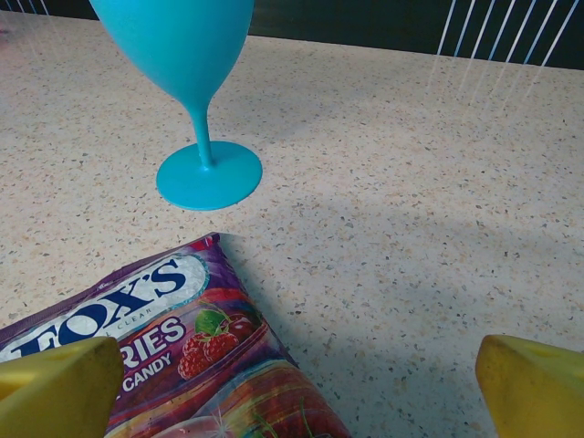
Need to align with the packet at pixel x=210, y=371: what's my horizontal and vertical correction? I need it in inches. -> left: 1.3 inches; down: 1.4 inches
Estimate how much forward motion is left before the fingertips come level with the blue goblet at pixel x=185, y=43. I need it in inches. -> 4.3 inches
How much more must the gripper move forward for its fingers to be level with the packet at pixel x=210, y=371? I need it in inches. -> 1.0 inches
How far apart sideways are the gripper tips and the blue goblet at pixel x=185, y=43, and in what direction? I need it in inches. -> left: 2.0 inches
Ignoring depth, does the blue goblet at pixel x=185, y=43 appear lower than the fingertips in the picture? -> no
